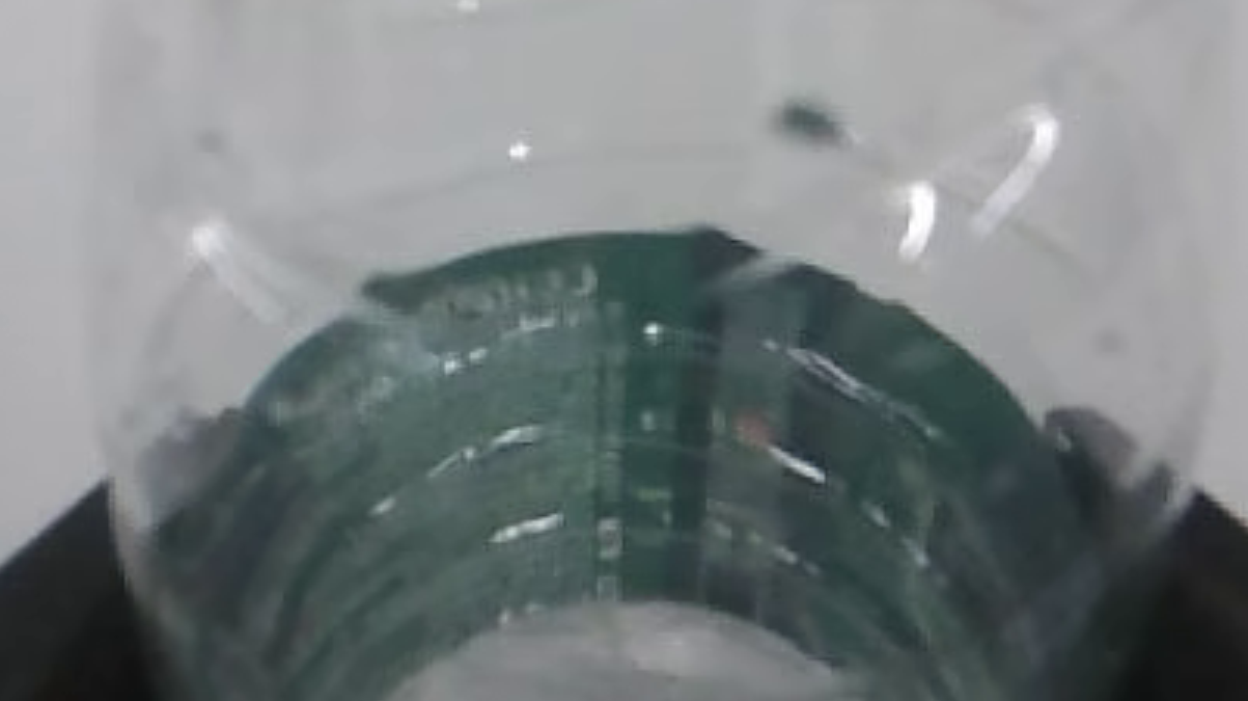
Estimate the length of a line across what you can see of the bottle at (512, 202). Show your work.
True span ≈ 18.8 cm
Opposite edges: (94, 202), (1205, 202)
Apparent span = 1205 - 94 = 1111 px
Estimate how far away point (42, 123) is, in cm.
26.2
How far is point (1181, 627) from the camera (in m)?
0.088
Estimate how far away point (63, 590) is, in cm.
9.0
